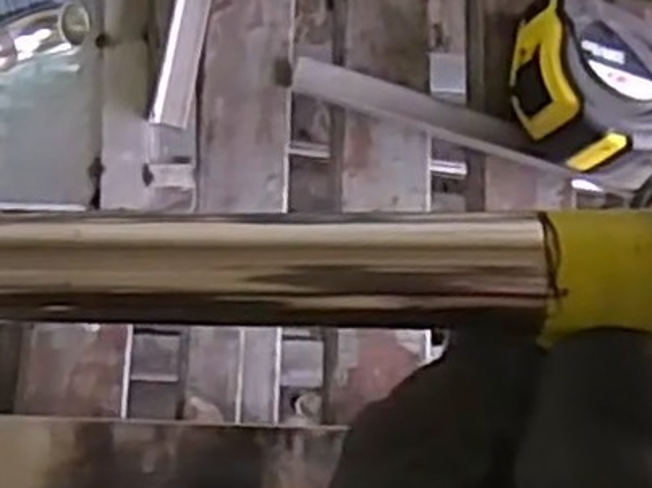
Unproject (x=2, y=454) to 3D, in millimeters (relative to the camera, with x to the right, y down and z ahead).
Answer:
(-157, 103, 498)

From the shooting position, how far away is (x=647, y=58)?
0.564 meters

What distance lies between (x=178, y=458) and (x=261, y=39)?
0.744 ft

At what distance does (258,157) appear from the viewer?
21.97 inches

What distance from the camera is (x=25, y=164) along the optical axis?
0.523 metres

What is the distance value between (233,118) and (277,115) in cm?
2.4

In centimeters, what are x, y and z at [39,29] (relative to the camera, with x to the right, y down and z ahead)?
(-14.3, -10.8, 50.3)

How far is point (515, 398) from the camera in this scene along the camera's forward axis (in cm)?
23.1

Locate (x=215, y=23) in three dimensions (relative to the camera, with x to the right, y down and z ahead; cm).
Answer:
(-6.0, -12.0, 56.0)

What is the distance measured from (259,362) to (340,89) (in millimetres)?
151

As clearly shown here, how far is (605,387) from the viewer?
0.225 m

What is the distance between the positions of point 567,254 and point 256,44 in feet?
1.222

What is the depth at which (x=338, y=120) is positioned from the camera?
0.567 meters

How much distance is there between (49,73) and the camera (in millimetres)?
534

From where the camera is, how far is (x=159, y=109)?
1.769ft

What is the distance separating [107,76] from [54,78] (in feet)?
0.094

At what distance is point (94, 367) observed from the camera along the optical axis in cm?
51.9
